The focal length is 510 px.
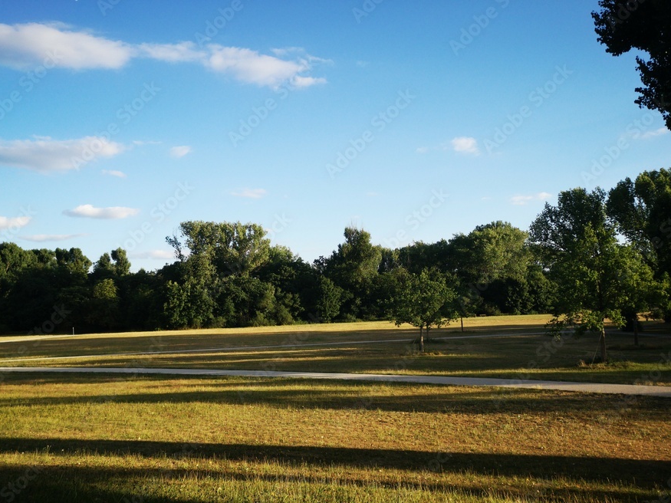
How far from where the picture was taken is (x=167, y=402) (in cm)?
1454

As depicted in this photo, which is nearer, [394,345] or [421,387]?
[421,387]

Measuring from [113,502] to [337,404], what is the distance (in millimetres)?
8483

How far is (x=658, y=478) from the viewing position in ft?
27.1

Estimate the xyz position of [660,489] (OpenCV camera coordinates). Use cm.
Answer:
(482, 354, 775)

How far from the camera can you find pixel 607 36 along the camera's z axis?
492 inches

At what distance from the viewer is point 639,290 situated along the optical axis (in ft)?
73.0

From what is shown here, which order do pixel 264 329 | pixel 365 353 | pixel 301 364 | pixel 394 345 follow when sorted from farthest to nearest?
1. pixel 264 329
2. pixel 394 345
3. pixel 365 353
4. pixel 301 364

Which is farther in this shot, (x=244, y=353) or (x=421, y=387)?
(x=244, y=353)

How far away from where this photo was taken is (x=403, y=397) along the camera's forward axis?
15.0m

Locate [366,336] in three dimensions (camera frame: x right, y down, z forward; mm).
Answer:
(2662, 7512, 44842)

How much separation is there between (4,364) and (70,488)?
23555 mm

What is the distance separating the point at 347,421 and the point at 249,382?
7.02m

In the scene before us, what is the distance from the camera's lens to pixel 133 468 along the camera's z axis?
8.00 metres

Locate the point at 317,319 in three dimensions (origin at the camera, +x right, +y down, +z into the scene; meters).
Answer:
(-2.91, 10.57, 79.19)

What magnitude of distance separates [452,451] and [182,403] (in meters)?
7.96

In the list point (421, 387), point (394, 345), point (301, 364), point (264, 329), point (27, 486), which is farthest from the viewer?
point (264, 329)

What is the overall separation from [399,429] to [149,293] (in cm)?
6645

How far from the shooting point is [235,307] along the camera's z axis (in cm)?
7489

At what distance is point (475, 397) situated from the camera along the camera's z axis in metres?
14.7

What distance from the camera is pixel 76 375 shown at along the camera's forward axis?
20.6m

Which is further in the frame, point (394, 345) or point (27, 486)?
point (394, 345)

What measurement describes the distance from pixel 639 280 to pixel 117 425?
70.3 feet
